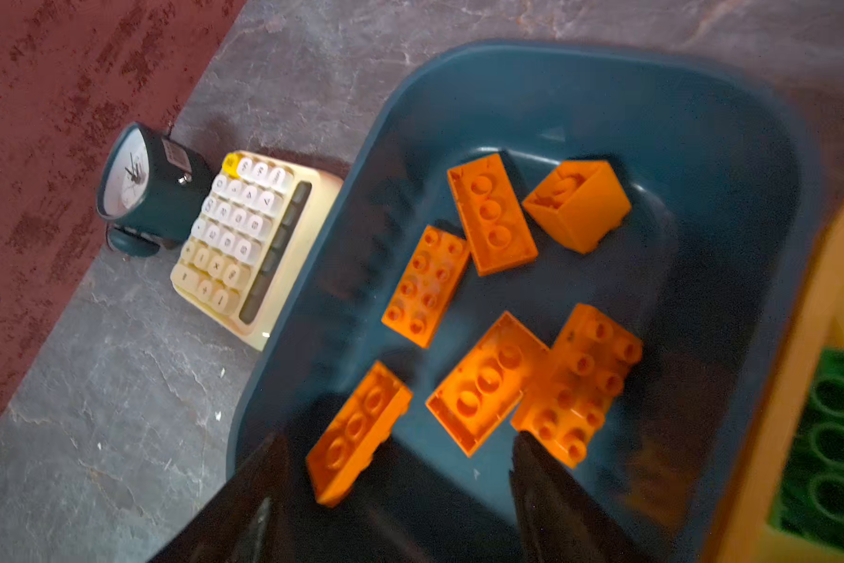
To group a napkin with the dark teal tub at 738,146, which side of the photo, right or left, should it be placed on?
right
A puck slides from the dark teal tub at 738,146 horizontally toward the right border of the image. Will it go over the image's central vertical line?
no
